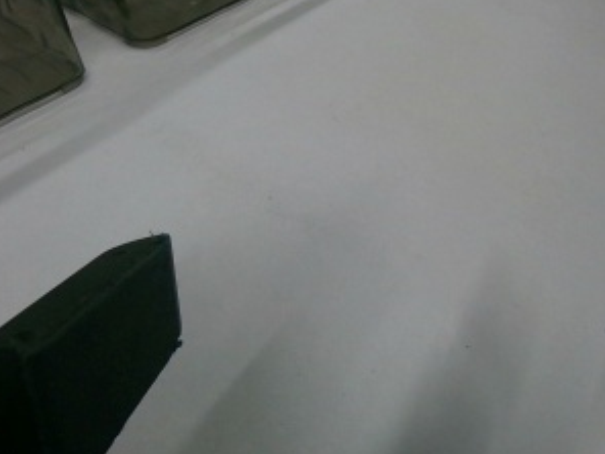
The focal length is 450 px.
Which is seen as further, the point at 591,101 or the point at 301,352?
the point at 591,101

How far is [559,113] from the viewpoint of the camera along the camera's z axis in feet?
0.660

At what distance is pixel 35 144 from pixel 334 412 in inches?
5.52

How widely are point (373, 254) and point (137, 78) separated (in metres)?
0.127

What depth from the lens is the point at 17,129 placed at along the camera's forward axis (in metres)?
0.174

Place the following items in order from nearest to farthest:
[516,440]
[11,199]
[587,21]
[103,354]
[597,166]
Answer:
[103,354] < [516,440] < [11,199] < [597,166] < [587,21]

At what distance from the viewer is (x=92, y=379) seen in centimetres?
6.6

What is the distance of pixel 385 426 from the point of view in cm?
11.6

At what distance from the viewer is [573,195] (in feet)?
0.555

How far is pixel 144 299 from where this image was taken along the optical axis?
0.077 m

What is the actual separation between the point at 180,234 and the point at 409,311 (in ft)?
0.255

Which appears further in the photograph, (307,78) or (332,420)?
(307,78)

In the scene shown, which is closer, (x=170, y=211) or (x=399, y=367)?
(x=399, y=367)

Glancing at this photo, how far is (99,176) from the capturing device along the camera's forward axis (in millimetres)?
162

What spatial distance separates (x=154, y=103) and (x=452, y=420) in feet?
0.524

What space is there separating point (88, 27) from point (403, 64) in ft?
0.489

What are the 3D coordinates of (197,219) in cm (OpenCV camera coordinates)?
(-3.5, -0.2, 15.3)

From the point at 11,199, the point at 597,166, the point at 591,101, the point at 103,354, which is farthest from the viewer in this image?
the point at 591,101

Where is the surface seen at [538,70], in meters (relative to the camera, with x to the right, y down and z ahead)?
(0.126, -0.084, 0.223)

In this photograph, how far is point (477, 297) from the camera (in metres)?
0.139

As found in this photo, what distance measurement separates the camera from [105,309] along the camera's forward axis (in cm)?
6.8

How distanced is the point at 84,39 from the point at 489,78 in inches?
7.57

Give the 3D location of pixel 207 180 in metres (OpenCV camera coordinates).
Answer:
(-0.033, -0.017, 0.164)
